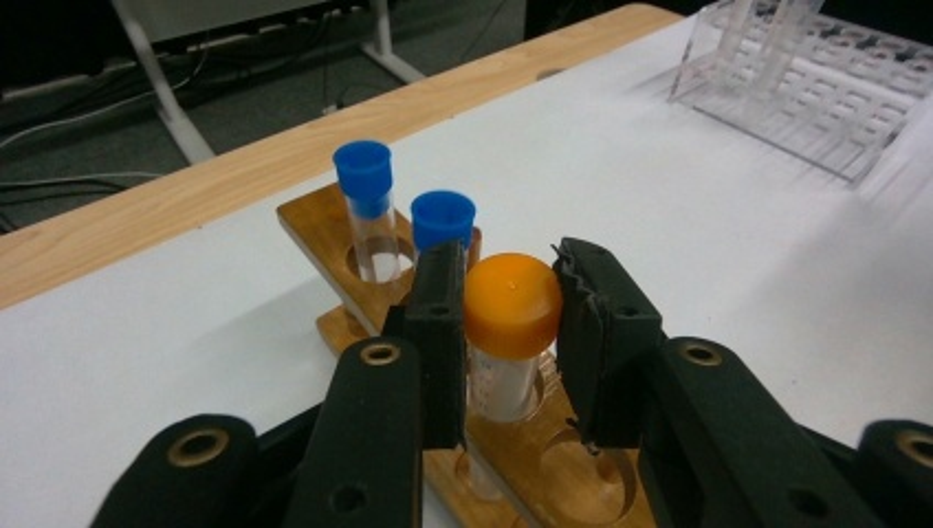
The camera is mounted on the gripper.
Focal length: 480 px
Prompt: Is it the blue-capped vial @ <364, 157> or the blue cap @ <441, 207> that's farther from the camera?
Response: blue-capped vial

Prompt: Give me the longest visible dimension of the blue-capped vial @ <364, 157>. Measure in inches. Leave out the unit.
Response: 1.7

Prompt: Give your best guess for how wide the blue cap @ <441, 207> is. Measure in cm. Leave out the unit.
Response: 1.3

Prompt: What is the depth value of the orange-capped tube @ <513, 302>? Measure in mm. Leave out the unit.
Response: 86

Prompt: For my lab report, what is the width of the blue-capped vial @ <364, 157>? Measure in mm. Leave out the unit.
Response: 13

